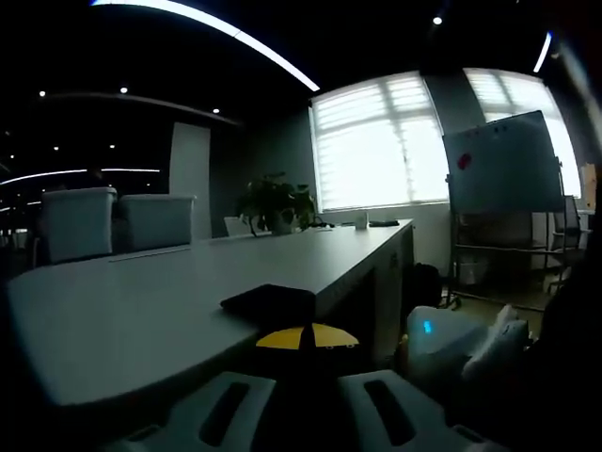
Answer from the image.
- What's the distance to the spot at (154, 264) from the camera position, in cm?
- 33.0 cm
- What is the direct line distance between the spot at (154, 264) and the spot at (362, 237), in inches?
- 19.6 in
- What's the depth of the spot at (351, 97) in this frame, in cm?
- 232.5 cm
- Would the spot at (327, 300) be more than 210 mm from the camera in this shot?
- no
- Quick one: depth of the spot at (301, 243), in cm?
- 51.1 cm
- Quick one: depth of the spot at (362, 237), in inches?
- 19.4 in
